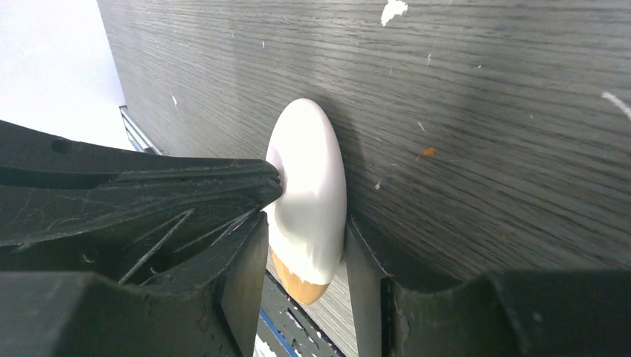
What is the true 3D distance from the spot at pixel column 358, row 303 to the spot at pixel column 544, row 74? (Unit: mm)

82 millimetres

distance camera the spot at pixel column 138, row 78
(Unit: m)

0.430 metres

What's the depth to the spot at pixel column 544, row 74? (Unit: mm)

74 millimetres

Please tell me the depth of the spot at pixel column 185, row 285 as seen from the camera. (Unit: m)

0.066 metres

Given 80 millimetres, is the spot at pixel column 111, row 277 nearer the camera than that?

No

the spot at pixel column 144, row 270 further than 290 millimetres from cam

No

